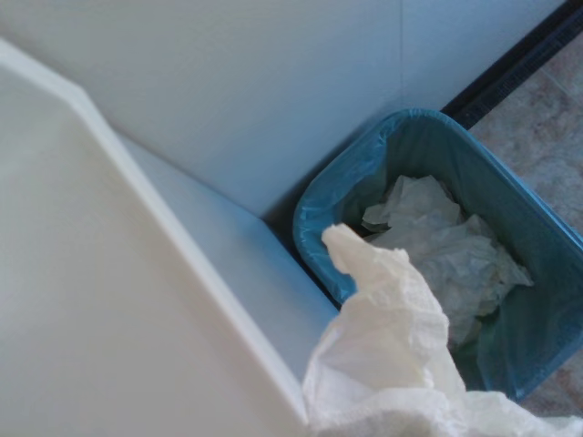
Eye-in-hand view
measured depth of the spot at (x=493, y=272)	86.6cm
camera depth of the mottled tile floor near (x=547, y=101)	109.6cm
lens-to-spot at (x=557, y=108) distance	109.1cm
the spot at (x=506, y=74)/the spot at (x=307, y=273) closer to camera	the spot at (x=307, y=273)
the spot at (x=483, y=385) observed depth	74.5cm
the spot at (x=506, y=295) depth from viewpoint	86.5cm
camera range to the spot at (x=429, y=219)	93.4cm
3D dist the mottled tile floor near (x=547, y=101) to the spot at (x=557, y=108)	2.4cm
